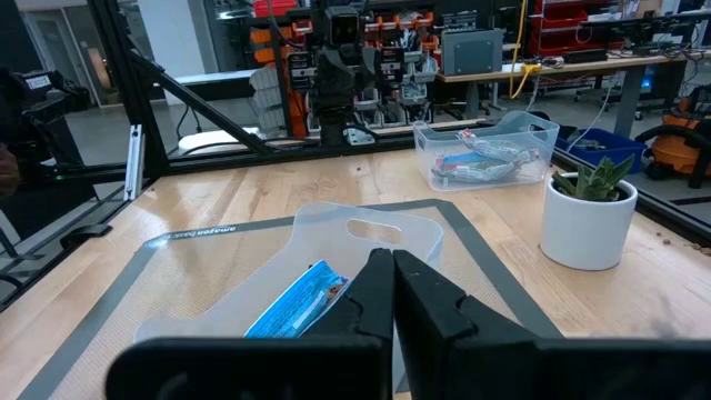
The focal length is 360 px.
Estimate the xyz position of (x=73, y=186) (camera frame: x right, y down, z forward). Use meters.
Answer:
(-0.591, -0.038, 0.746)

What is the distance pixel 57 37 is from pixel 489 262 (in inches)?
213.56

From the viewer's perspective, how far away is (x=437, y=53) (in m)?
2.51

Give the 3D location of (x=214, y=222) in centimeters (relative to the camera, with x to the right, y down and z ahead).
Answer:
(-20.4, 2.6, 51.8)

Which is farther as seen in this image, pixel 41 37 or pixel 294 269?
pixel 41 37

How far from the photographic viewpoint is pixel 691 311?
290 mm

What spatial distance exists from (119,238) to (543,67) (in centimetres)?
270.7

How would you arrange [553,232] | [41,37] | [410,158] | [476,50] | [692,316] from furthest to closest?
[41,37], [476,50], [410,158], [553,232], [692,316]

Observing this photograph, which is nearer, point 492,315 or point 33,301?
point 492,315

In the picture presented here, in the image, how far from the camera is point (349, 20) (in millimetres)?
534

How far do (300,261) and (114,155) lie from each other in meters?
3.32

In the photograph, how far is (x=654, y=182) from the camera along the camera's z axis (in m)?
2.66

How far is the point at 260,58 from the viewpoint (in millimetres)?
2939

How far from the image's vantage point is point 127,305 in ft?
1.20

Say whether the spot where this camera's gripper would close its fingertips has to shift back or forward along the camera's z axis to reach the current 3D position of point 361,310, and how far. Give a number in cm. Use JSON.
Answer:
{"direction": "back", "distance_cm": 4.2}

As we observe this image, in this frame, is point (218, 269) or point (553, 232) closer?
point (553, 232)

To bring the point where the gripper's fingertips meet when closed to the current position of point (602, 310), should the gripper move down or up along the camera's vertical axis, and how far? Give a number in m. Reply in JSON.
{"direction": "down", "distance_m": 0.070}

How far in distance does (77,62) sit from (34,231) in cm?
261.8

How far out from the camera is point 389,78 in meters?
0.58

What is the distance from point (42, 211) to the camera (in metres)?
2.60

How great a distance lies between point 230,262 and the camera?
0.42m

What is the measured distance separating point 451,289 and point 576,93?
5.21 m

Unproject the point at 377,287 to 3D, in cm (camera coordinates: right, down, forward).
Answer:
(0.4, 1.8, 7.7)

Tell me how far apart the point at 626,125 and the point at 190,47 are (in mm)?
4948

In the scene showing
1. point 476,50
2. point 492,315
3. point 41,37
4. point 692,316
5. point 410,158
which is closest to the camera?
point 492,315

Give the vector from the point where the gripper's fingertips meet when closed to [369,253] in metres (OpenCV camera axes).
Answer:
(0.001, 0.027, 0.227)

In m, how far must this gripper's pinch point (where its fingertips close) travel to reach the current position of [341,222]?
0.23
